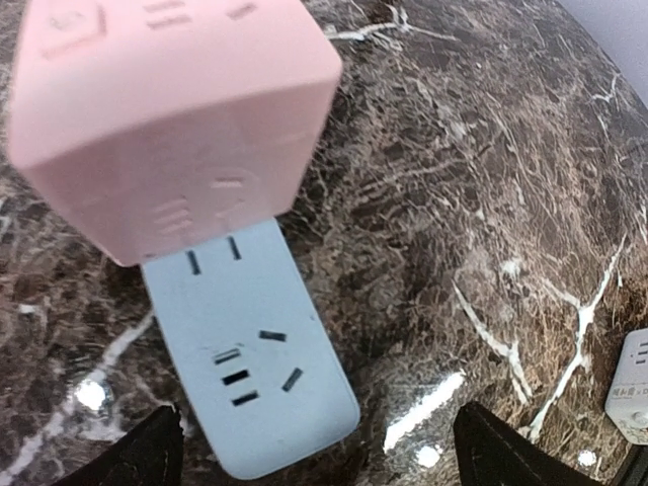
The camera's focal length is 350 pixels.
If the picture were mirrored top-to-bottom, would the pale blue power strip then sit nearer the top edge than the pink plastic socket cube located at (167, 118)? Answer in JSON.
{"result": "yes"}

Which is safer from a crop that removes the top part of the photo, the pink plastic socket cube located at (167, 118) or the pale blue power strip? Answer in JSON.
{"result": "the pale blue power strip"}

